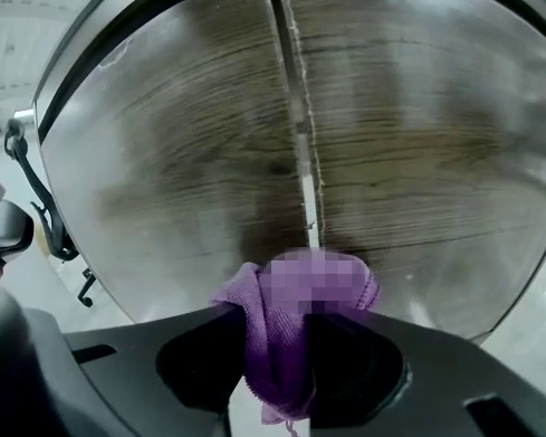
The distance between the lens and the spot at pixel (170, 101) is 8.5cm.
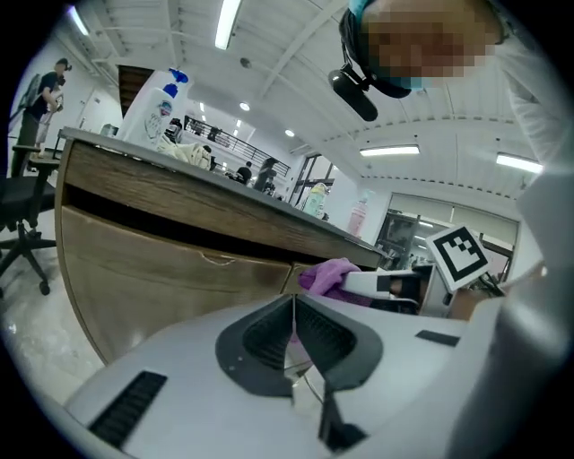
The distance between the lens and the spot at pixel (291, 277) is 24.1cm.
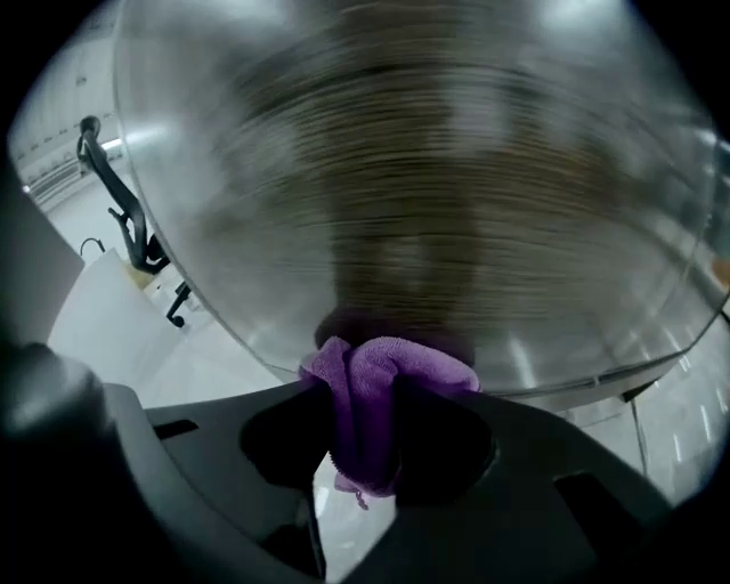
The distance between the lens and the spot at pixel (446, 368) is 8.9cm.
